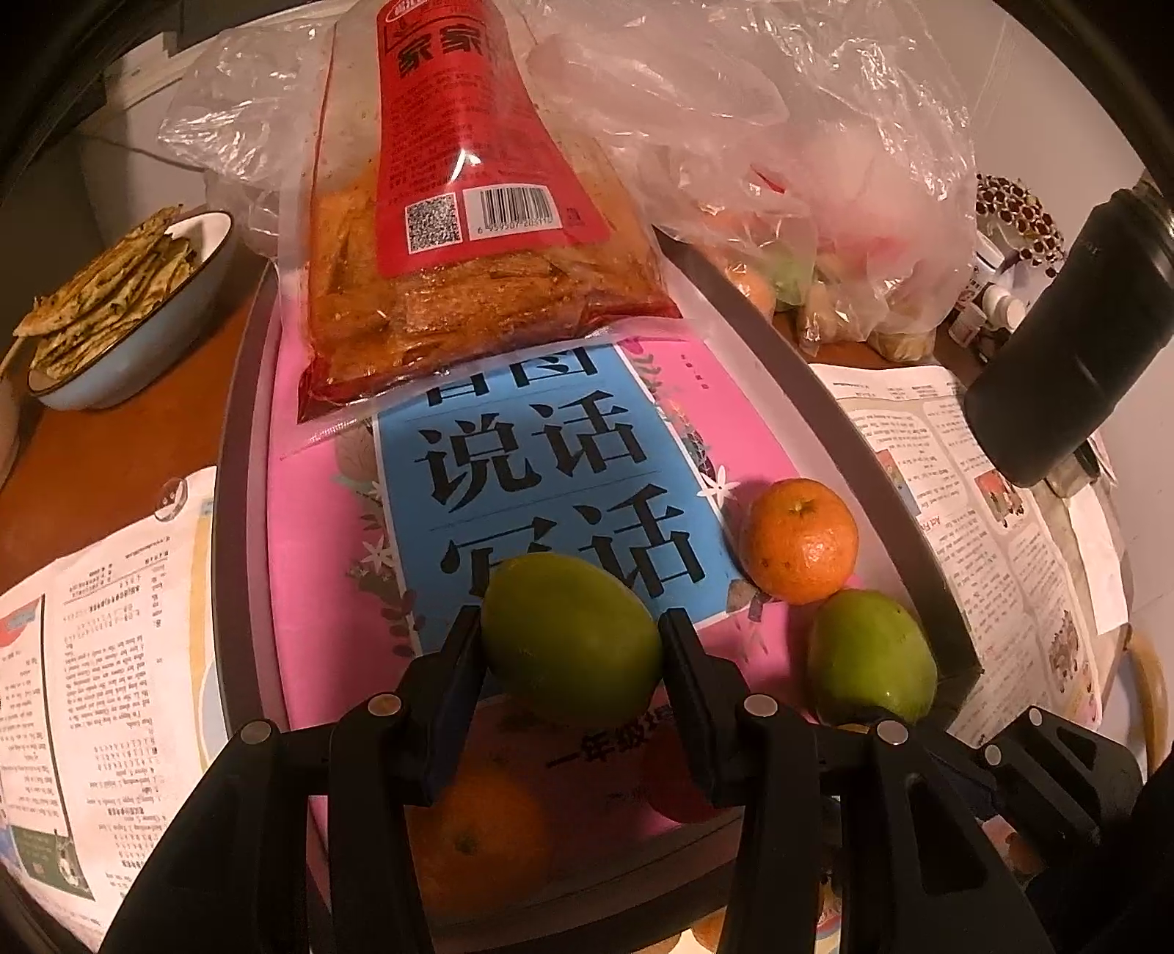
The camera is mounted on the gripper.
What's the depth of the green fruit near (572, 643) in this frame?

The green fruit near (572, 643) sits about 93mm away.

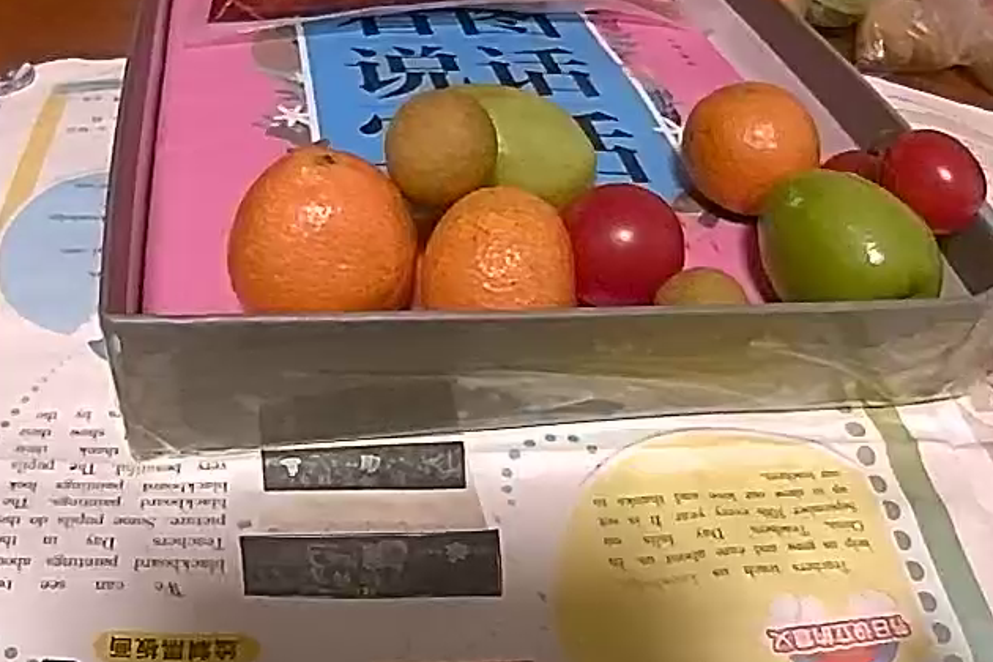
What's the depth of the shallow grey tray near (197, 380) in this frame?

The shallow grey tray near (197, 380) sits about 192mm away.

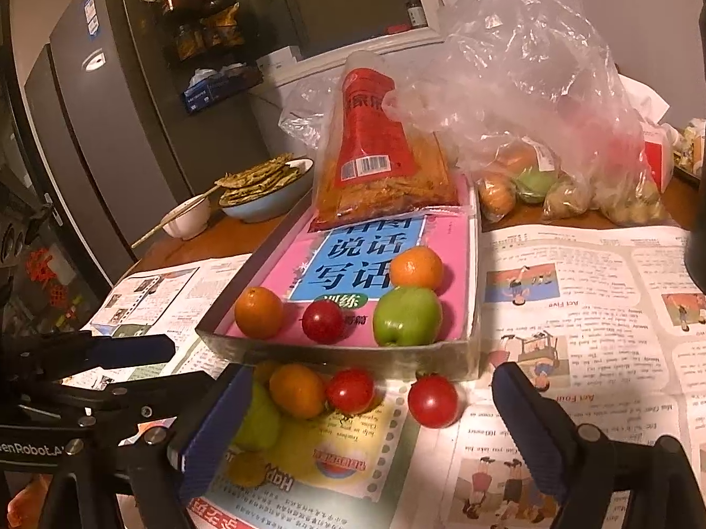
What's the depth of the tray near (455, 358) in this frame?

The tray near (455, 358) sits about 177mm away.

